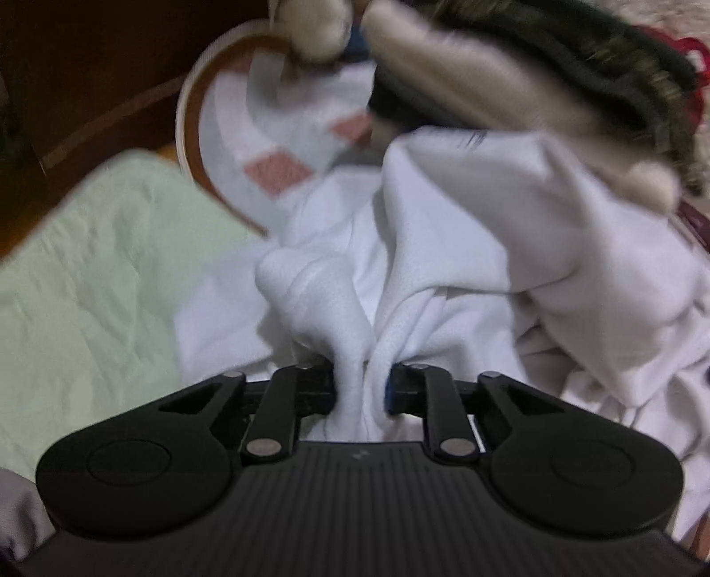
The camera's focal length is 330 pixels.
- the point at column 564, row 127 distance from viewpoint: 17.5 centimeters
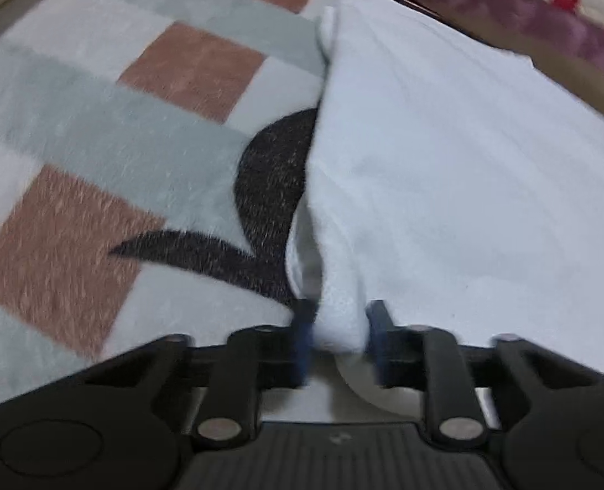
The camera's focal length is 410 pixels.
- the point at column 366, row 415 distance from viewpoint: 15.6 centimeters
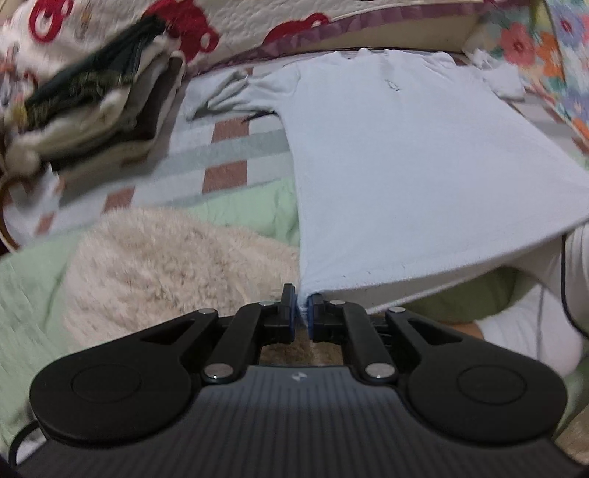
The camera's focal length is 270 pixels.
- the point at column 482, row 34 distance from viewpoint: 54.9 centimeters
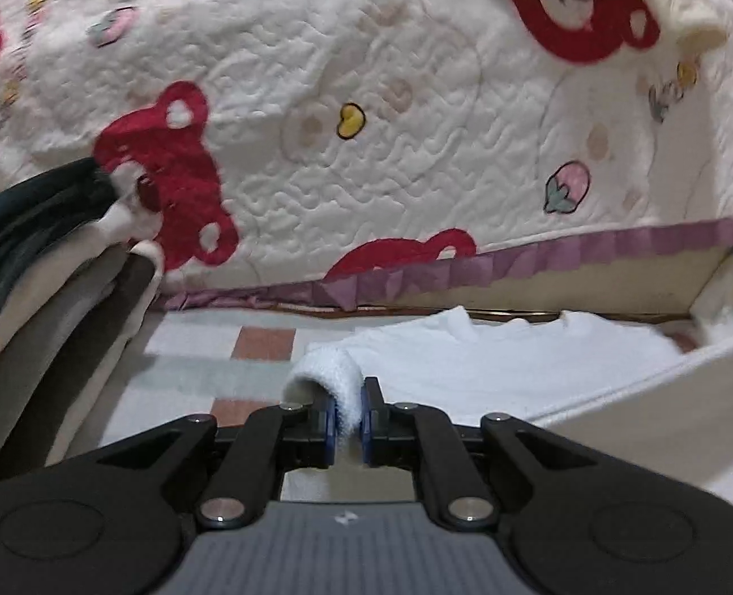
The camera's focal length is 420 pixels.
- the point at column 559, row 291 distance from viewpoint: 55.7 centimeters
